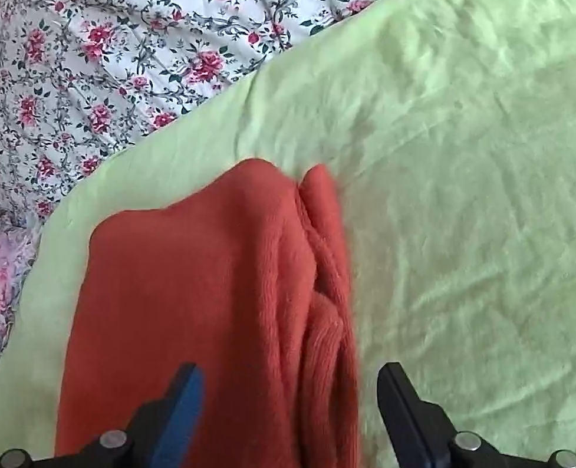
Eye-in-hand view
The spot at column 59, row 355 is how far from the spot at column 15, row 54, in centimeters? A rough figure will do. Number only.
39
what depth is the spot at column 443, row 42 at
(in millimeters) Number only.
239
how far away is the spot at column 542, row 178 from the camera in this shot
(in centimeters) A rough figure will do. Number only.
14
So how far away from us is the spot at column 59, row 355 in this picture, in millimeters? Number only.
349
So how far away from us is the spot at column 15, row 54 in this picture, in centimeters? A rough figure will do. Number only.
34
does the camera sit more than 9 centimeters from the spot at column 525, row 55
Yes.
